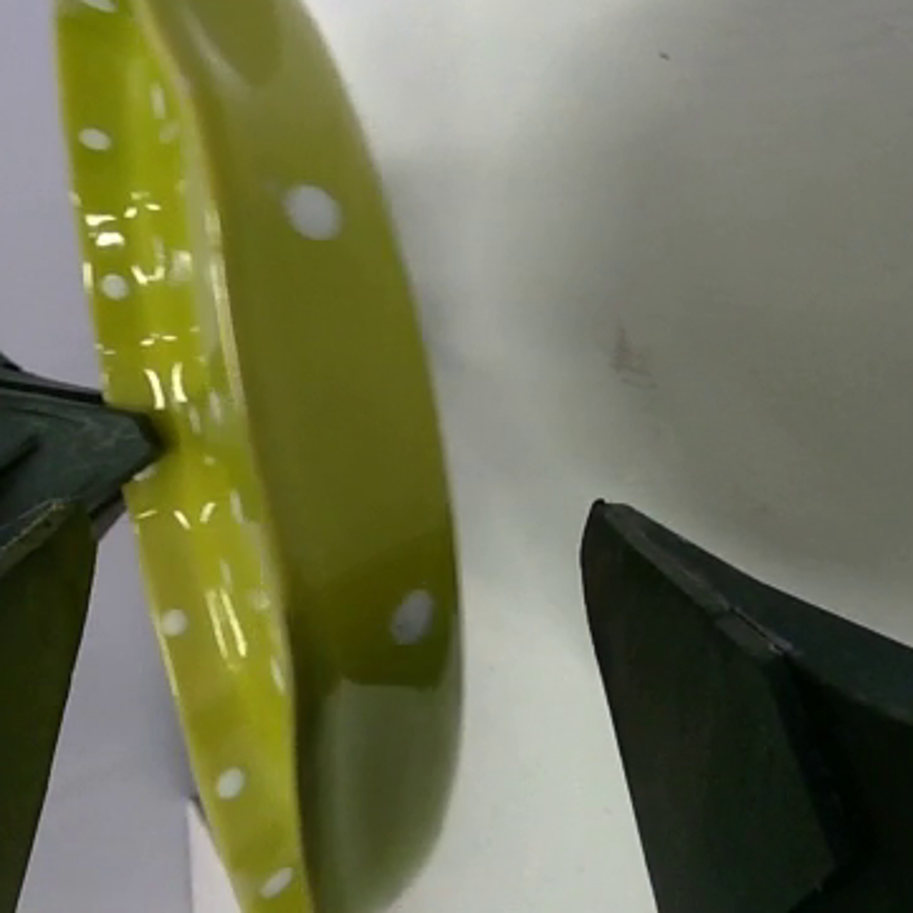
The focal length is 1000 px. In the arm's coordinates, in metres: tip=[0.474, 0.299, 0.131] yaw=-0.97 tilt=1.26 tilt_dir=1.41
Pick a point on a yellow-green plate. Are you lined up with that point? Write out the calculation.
Yellow-green plate: at (244, 269)
Going straight down, the gripper lands at: (908, 444)
Error right in the image ≈ 0.033 m (as if seen from straight overhead; perspective puts the point's pixel left of the landing spot)
Error up in the image ≈ 0.038 m
Image right, in the arm's axes = (cos(yaw), sin(yaw)) = (cos(-0.97), sin(-0.97)) = (0.565, -0.825)
Image up, in the arm's axes = (-sin(yaw), cos(yaw)) = (0.825, 0.565)
Move = error right * image right + error up * image up = 0.033 * (0.565, -0.825) + 0.038 * (0.825, 0.565) = (0.050, -0.006) m
Goal = tip + move = (0.474, 0.299) + (0.050, -0.006) = (0.524, 0.293) m
Length of the move = sqrt(0.050^2 + (-0.006)^2) = 0.050 m
Lined up (within 0.02 m)? 0.050 >= 0.02, so no
